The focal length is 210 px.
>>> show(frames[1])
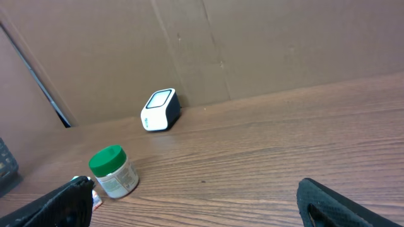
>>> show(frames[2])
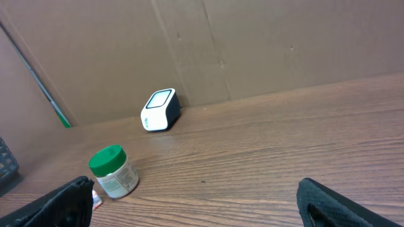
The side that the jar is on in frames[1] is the left.
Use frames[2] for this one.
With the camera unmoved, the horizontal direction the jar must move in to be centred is right.
